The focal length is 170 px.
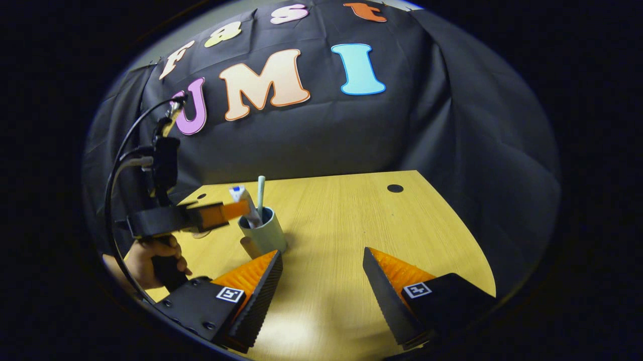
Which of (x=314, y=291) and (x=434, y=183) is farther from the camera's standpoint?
(x=434, y=183)

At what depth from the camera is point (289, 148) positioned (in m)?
0.614

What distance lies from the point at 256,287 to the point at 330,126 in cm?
58.1

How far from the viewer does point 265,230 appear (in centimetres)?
26.9

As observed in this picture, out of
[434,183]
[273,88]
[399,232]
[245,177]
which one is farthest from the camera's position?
[245,177]

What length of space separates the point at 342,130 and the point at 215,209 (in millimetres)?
516

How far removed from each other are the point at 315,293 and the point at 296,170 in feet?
1.775

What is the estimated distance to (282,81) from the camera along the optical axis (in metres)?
0.476

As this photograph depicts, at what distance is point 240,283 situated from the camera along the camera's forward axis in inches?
3.16

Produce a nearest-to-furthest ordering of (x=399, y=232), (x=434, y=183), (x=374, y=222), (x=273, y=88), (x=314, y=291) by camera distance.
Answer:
(x=314, y=291), (x=399, y=232), (x=374, y=222), (x=273, y=88), (x=434, y=183)

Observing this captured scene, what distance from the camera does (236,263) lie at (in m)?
0.277

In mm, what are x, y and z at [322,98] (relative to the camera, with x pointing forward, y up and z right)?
(507, 354, -1)

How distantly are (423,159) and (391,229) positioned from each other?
0.446m

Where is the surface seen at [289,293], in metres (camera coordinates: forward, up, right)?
(0.211, -0.211, -0.057)

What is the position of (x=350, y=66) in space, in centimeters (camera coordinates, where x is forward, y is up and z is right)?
(43.2, 49.4, 10.4)

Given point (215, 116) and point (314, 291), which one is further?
point (215, 116)

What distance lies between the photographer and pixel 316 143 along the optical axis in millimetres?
596

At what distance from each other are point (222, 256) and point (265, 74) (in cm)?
69.9

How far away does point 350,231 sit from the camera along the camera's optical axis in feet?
1.129

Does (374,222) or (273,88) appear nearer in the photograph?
(374,222)

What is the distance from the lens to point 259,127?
57.2 cm

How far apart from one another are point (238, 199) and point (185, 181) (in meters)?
0.811

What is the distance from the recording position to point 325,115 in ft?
1.762
